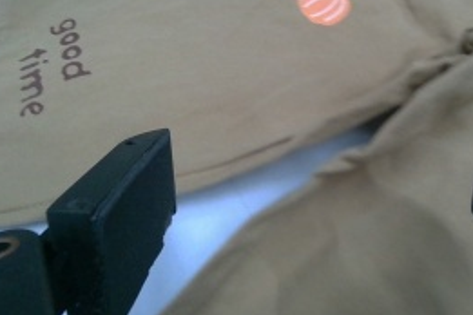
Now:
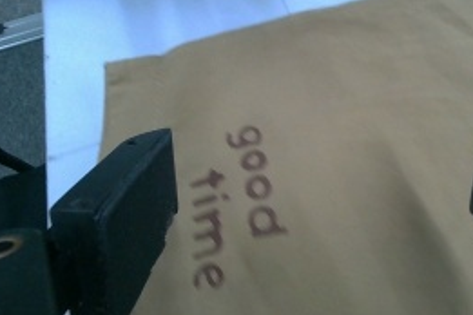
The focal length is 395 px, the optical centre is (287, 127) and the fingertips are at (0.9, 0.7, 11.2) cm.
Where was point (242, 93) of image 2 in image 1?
out of view
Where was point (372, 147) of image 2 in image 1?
[157, 16]
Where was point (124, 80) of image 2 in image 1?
out of view
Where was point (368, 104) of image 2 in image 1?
out of view
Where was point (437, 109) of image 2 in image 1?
out of view
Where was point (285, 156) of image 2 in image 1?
[93, 32]
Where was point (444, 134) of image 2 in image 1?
[209, 0]
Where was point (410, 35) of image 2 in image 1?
out of view
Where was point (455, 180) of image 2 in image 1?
[214, 25]
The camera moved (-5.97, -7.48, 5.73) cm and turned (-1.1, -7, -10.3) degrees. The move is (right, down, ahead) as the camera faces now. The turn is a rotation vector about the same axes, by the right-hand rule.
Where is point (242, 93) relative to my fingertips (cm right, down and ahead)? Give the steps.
Same point in image 1: out of view, so can't triangulate
Depth ≈ 15.5 cm
Right of the camera = (x - centre x) * depth / focal length = (242 - 287) * 15.5 / 395 = -1.8 cm
Down from the camera = (y - centre y) * depth / focal length = (93 - 127) * 15.5 / 395 = -1.3 cm
From the fingertips = (right, down, depth) - fingertips = (-1.8, -1.3, 15.5) - (0.9, 0.7, 11.2) = (-2.7, -2.0, 4.3) cm
Between the fingers? no
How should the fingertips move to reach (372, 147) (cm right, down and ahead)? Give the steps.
Same point in image 1: (157, 16)
Lens distortion: small
Corrected for the turn = (157, 16) rotated by (1.1, 7, 10.3) degrees = (230, -6)
Parallax in y = -6 - 147 = -153 px
Pixels from centre = -6 - 127 = -133 px
Depth = (focal length * move down - pixels from centre * move ahead) / parallax = (395 * (-7.48) - (-133) * 5.73) / (-153) = (-2954.6 - (-762.09)) / (-153) = -2192.51 / (-153) = 14.3 cm
Right of the camera = (x - centre x) * depth / focal length = (372 - 287) * 14.3 / 395 = 3.1 cm
Down from the camera = (y - centre y) * depth / focal length = (147 - 127) * 14.3 / 395 = 0.7 cm
From the fingertips = (right, down, depth) - fingertips = (3.1, 0.7, 14.3) - (0.9, 0.7, 11.2) = (2.2, 0.0, 3.1) cm
Between the fingers? no
